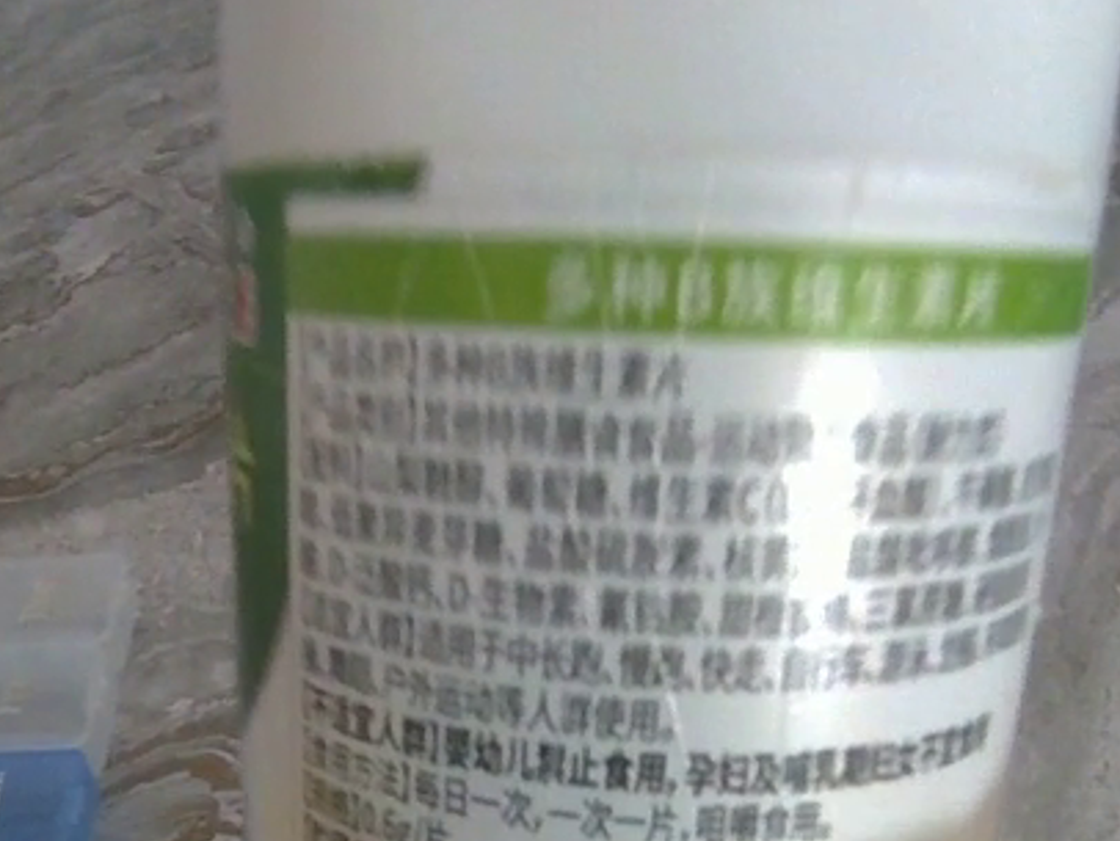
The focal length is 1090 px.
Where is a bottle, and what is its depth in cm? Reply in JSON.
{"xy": [666, 208], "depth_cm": 4.3}
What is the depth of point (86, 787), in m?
0.235
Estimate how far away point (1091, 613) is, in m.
0.269
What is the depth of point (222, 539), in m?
0.309
